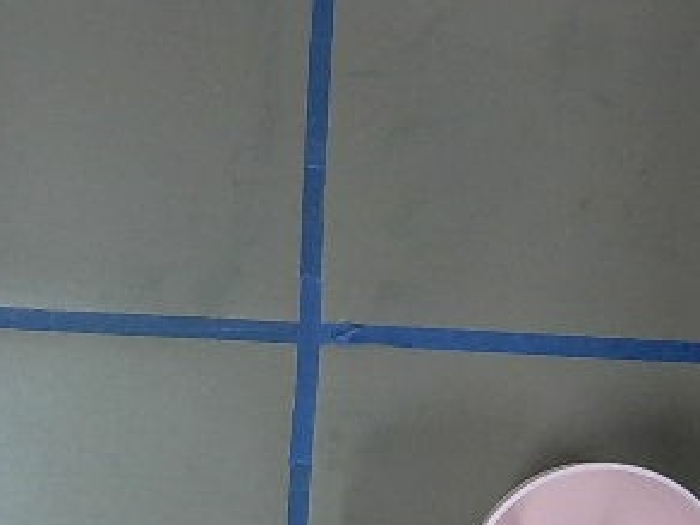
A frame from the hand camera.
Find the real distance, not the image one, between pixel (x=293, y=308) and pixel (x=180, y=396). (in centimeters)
6.7 cm
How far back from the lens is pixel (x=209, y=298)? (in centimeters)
51.4 cm
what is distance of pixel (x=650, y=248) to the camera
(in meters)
0.516 m
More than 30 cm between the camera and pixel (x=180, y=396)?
yes
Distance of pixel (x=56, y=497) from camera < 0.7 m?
yes
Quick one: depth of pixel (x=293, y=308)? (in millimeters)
514 mm
